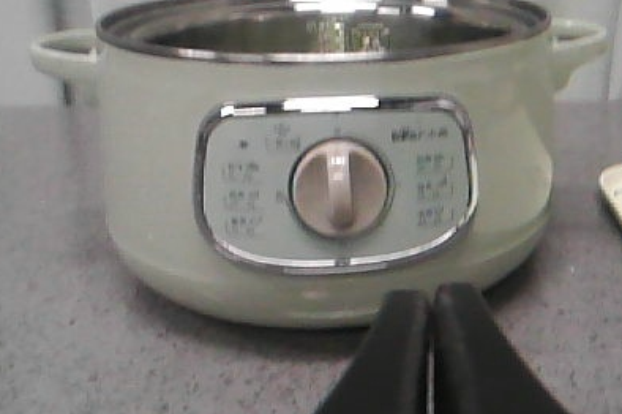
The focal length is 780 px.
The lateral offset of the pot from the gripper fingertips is 4 cm left.
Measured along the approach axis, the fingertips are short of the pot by 19 cm.
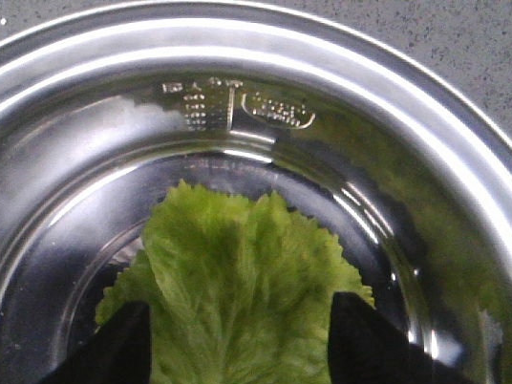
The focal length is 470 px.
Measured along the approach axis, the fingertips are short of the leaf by 3 cm.
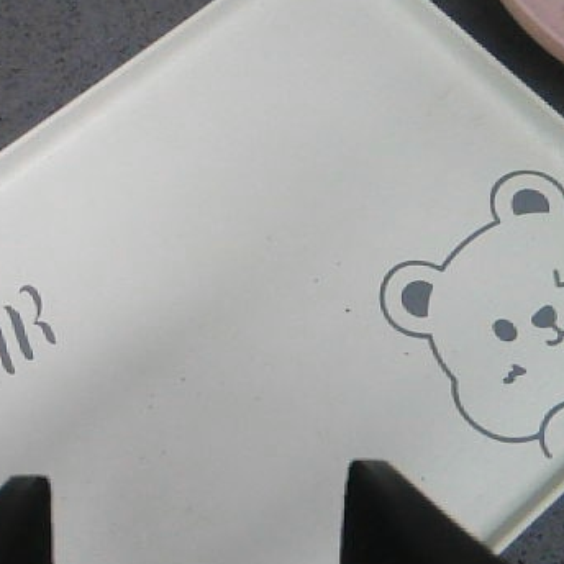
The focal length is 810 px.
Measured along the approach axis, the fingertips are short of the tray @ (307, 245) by 25 cm.
